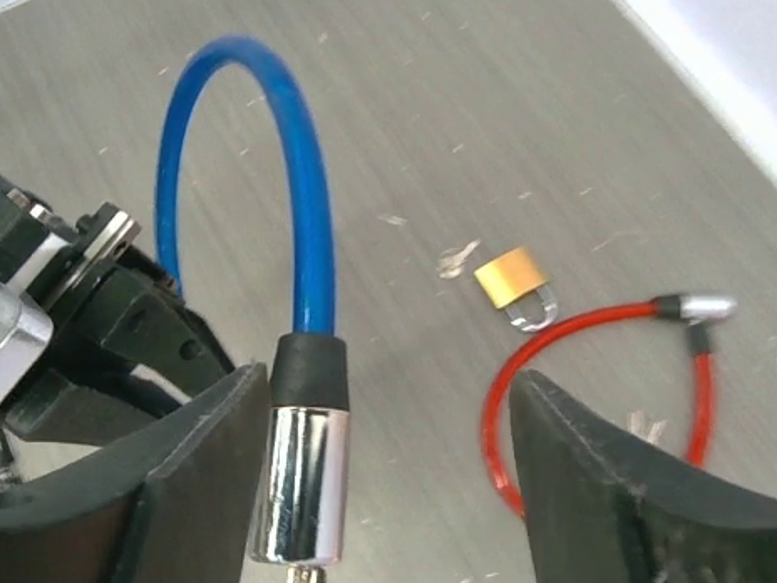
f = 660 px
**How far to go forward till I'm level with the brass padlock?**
29.6 centimeters

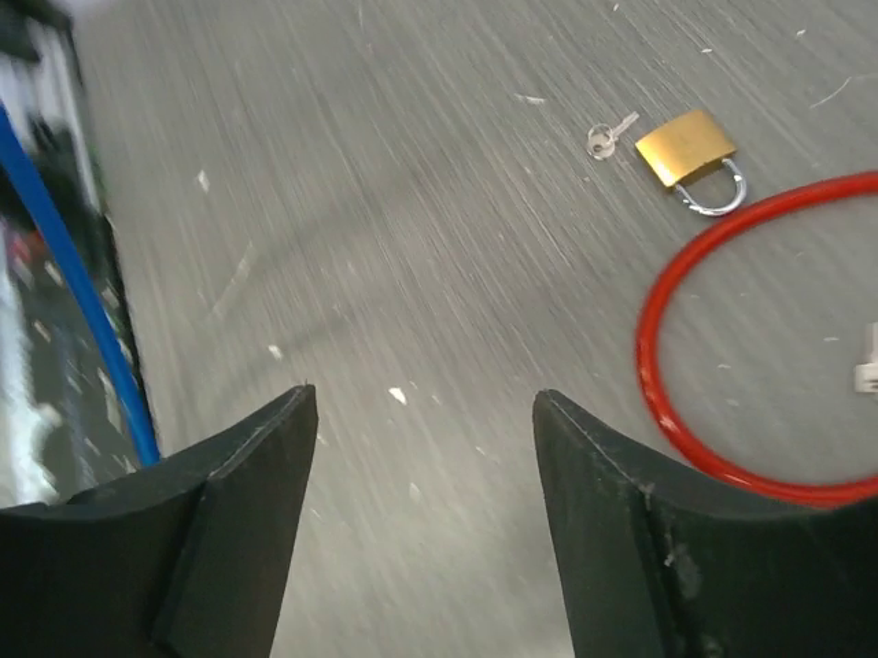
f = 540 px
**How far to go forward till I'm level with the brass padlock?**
22.5 centimeters

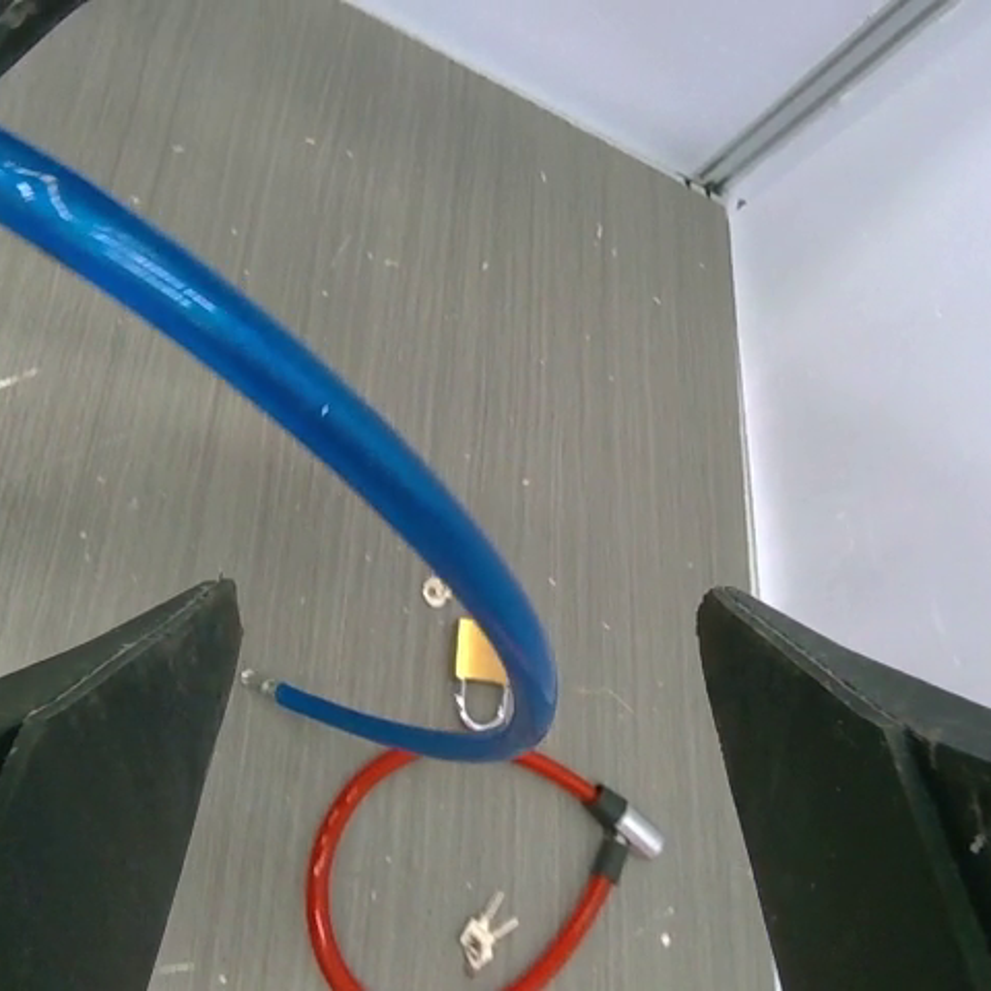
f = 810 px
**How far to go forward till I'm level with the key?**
3.0 centimeters

